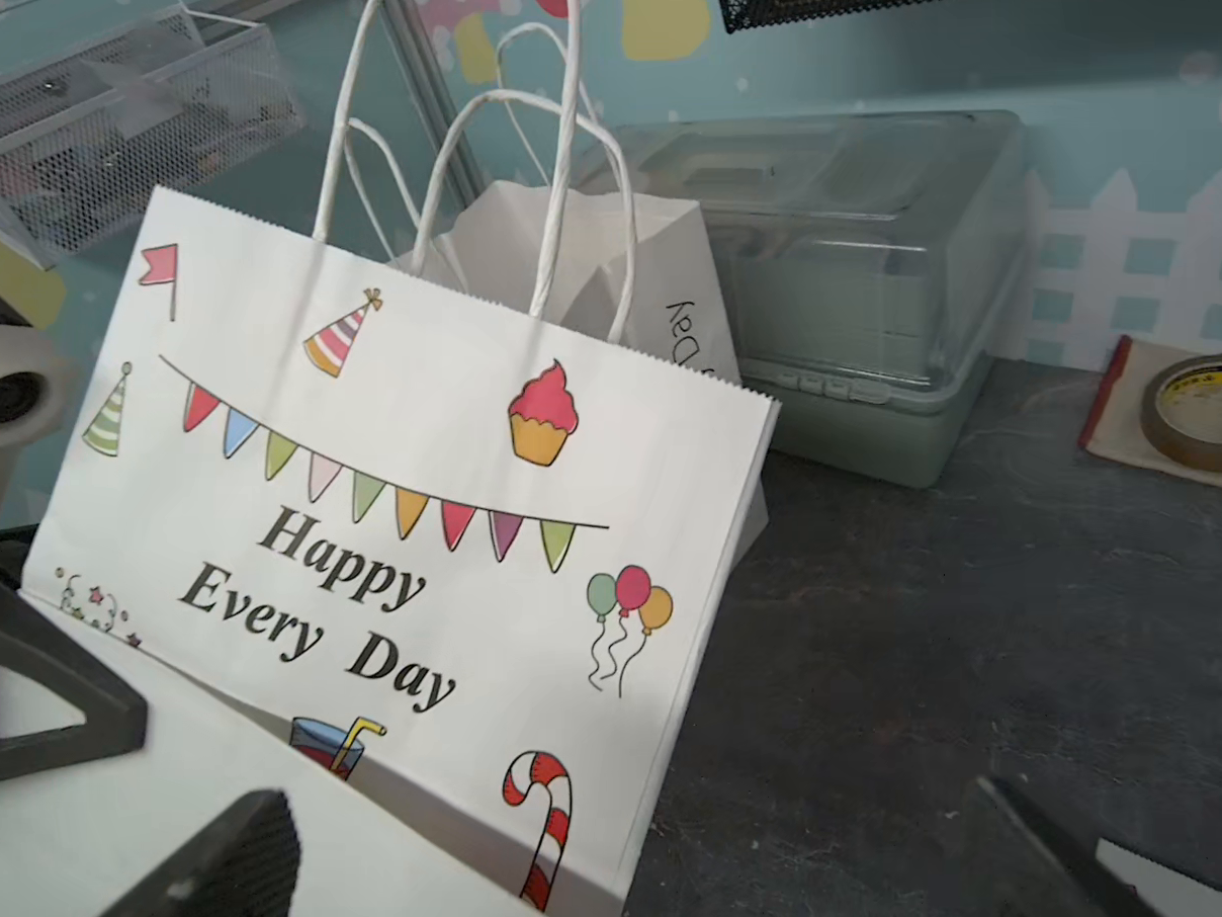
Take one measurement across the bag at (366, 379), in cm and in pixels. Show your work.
Physical span ≈ 20.5 cm
Opposite edges: (121, 295), (745, 510)
Span in the image = sqrt((745 - 121)^2 + (510 - 295)^2) = 660 px
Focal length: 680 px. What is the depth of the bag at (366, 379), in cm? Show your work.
Distance from the camera = focal length * physical span / span in the image = 680 * 20.5 / 660 = 21.1 cm
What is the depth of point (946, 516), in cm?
53.5
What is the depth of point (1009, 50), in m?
0.520
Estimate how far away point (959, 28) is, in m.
0.530
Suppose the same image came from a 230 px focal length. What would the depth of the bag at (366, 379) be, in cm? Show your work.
Distance from the camera = focal length * physical span / span in the image = 230 * 20.5 / 660 = 7.1 cm
